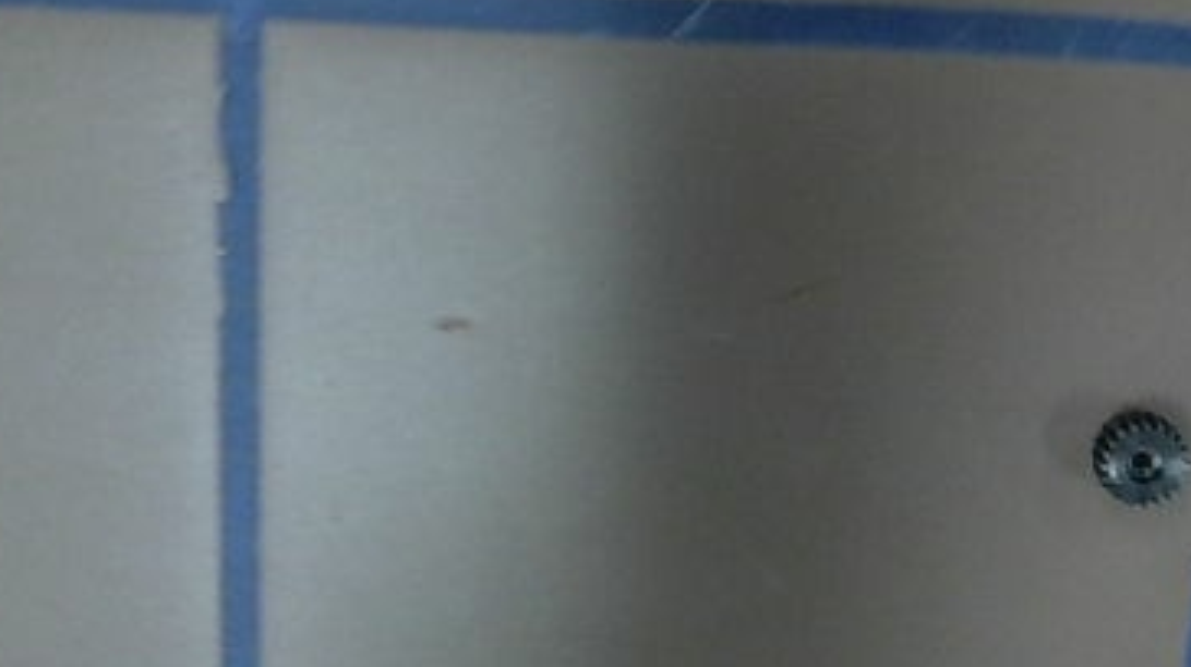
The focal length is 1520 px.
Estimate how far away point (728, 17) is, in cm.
34.5
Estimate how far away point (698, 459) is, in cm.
37.0
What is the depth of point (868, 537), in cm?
37.4
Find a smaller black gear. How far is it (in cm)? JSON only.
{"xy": [1140, 449], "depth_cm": 36.3}
